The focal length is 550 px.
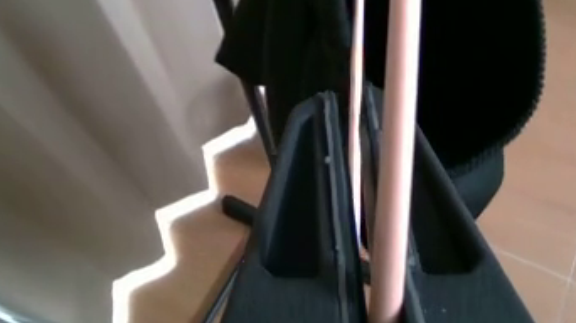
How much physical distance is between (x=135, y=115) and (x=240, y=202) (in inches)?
14.98

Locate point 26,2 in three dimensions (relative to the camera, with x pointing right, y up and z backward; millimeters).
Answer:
(-340, 208, -720)

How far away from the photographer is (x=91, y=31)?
0.802 metres

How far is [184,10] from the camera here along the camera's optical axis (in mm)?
1010

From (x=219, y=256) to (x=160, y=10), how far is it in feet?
1.827

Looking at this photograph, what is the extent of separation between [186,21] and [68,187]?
37.2 centimetres

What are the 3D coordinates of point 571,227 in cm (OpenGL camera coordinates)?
(61.2, -14.3, -117.0)

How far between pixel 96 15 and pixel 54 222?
1.213 ft

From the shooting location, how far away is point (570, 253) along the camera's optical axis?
3.756 ft

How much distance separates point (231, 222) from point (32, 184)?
0.520 m

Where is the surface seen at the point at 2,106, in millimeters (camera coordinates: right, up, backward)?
(-357, 70, -701)

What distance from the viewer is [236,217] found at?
1.284 meters

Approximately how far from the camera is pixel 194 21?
1043 millimetres

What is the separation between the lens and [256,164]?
4.449ft

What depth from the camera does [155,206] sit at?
49.65 inches

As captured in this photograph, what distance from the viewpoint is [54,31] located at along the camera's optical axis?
2.540ft

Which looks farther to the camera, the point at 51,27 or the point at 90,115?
the point at 90,115

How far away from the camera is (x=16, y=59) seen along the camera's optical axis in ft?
2.453

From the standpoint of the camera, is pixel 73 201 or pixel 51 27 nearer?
pixel 51 27

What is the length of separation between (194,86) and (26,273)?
50.0cm
